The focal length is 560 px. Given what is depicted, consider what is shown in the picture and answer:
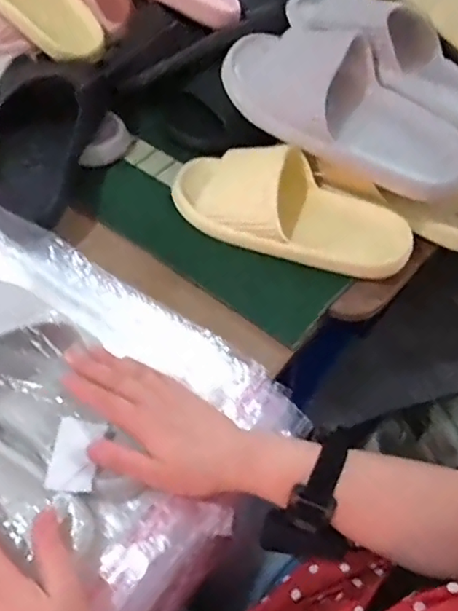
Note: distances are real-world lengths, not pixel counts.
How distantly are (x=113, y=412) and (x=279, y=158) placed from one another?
0.305 m

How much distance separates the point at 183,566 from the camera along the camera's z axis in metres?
0.441

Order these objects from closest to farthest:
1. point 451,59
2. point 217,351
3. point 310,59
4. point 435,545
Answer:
point 435,545, point 217,351, point 310,59, point 451,59

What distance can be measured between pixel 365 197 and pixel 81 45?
15.39 inches

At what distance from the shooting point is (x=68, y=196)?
0.648 m

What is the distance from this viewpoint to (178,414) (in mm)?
453

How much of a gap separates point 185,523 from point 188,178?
0.375 m

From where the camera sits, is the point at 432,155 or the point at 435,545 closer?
the point at 435,545

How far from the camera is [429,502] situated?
0.421 meters

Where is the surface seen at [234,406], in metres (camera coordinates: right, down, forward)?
(0.006, 0.092, 0.495)

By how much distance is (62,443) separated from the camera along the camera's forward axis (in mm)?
446

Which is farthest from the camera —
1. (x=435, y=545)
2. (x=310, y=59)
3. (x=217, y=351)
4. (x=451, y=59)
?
(x=451, y=59)

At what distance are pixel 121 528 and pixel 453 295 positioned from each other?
4.279 feet

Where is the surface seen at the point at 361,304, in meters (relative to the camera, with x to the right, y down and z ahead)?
(0.136, 0.001, 0.563)

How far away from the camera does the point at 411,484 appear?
43.1cm

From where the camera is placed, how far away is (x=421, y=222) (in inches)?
23.65

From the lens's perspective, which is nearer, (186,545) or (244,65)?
(186,545)

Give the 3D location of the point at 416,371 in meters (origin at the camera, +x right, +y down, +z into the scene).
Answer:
(0.490, 0.173, 1.405)

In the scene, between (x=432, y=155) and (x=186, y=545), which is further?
(x=432, y=155)

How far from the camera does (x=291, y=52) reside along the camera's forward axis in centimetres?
59.7

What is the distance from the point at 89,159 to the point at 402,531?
0.526 meters

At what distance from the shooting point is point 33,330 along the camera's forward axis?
0.478 m

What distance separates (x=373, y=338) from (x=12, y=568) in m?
1.177
